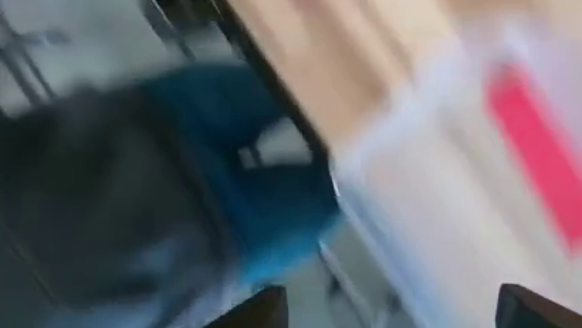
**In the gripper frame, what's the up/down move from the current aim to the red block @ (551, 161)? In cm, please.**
Jog 0.5 centimetres up.

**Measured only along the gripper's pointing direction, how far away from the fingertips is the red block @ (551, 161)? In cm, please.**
About 13.3 centimetres.

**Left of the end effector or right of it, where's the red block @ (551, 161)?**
Looks like right.

